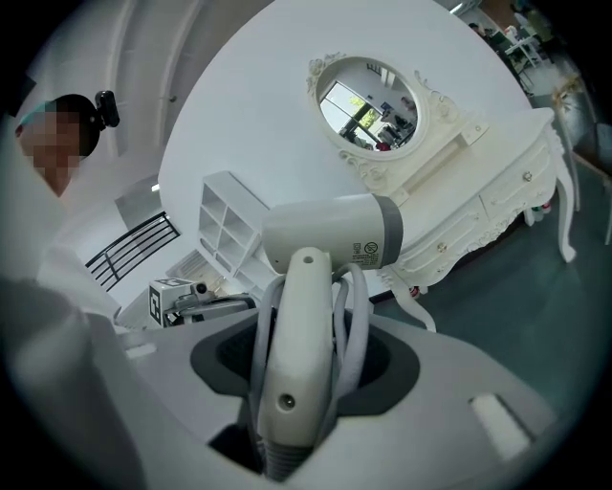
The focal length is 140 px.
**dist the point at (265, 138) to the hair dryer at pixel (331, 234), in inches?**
Close to 43.3 in.

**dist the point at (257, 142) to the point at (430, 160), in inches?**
Close to 42.6 in.

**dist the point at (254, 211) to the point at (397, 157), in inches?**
Close to 41.0 in.

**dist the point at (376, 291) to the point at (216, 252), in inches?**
Close to 68.7 in.

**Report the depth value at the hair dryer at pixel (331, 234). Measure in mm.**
I'd estimate 120 mm.

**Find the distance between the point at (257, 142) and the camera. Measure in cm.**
Close to 91.3 cm.

